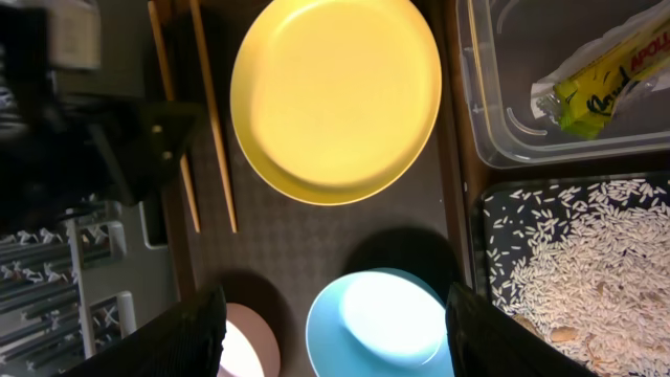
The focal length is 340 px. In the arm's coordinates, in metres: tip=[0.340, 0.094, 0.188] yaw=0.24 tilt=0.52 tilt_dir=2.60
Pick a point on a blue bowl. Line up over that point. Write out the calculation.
Blue bowl: at (375, 331)
Where the gripper would land: (423, 215)
Gap right in the picture ≈ -0.038 m
Gap up in the picture ≈ -0.106 m
Picture right, in the arm's axes = (cos(yaw), sin(yaw)) = (cos(0.24), sin(0.24)) = (0.971, 0.238)
Picture up, in the arm's axes = (-sin(yaw), cos(yaw)) = (-0.238, 0.971)
Move = gap right × picture right + gap up × picture up = -0.038 × (0.971, 0.238) + (-0.106) × (-0.238, 0.971) = (-0.012, -0.112) m
Target = tip + move = (0.340, 0.094) + (-0.012, -0.112) = (0.328, -0.018) m
Distance to move = √((-0.012)² + (-0.112)²) = 0.113 m
Lined up before the move (within 0.02 m)? 0.113 ≥ 0.02, so no
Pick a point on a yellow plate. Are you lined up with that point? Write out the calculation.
Yellow plate: at (336, 85)
Where the gripper would land: (423, 215)
Gap right in the picture ≈ -0.075 m
Gap up in the picture ≈ 0.108 m
Picture right, in the arm's axes = (cos(yaw), sin(yaw)) = (cos(0.24), sin(0.24)) = (0.971, 0.238)
Picture up, in the arm's axes = (-sin(yaw), cos(yaw)) = (-0.238, 0.971)
Move = gap right × picture right + gap up × picture up = -0.075 × (0.971, 0.238) + 0.108 × (-0.238, 0.971) = (-0.099, 0.087) m
Target = tip + move = (0.340, 0.094) + (-0.099, 0.087) = (0.241, 0.181) m
Distance to move = √((-0.099)² + 0.087²) = 0.132 m
Lined up (within 0.02 m)? 0.132 ≥ 0.02, so no
